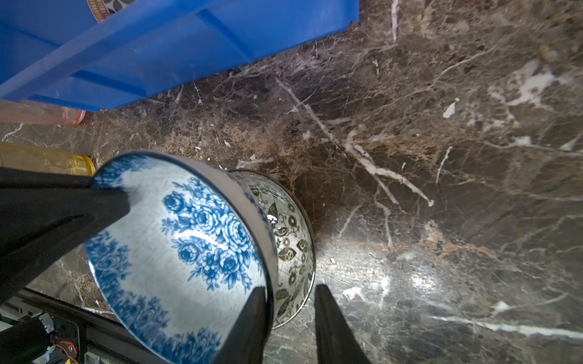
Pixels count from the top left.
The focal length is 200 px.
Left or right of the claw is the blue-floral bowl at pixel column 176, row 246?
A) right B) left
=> B
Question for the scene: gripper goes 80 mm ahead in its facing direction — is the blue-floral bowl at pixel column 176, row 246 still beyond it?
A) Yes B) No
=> B
